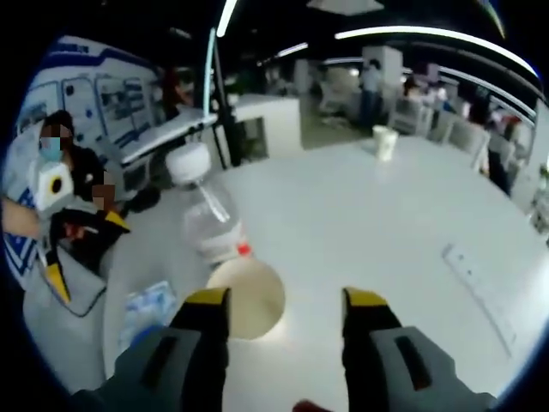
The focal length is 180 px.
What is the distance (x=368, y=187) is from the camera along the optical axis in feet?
1.18

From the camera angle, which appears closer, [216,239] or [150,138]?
[216,239]

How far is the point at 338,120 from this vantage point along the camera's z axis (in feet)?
10.12

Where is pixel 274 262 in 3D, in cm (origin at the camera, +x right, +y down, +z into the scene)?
(-1.3, 7.1, 24.4)

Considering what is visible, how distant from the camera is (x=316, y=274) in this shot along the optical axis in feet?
0.73

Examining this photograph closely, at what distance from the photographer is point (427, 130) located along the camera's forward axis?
1.89 meters

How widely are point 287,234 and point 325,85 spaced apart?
11.808 ft

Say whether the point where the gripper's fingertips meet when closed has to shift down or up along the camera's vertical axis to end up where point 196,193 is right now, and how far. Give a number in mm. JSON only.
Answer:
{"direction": "up", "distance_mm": 68}

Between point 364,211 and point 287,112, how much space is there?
169.1 cm

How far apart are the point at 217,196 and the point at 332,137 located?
2806mm

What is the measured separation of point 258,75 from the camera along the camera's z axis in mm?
3116

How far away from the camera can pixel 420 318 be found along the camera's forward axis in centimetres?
14.8

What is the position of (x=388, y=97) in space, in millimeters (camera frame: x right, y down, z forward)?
(1830, -1973, 2358)

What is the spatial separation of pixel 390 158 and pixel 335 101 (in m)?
3.27

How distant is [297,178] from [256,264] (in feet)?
0.94

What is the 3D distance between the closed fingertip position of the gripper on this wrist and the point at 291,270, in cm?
10.6

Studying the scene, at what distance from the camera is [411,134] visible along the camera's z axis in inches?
73.59

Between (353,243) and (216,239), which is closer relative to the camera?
(216,239)

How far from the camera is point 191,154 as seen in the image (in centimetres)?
10.7

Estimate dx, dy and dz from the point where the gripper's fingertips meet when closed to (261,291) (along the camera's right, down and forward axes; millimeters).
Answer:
(-29, 9, 7)

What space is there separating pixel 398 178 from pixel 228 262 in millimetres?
422

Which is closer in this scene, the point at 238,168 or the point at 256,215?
the point at 256,215

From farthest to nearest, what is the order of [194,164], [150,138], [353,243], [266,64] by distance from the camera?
[266,64]
[150,138]
[353,243]
[194,164]

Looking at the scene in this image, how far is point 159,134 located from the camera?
383mm

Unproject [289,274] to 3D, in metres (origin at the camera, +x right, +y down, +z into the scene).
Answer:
(0.008, 0.083, 0.227)

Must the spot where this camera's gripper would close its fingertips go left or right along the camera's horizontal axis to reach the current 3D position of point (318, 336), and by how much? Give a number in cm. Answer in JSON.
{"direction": "right", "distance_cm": 2.7}

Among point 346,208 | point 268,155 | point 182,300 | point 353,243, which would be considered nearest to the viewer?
point 182,300
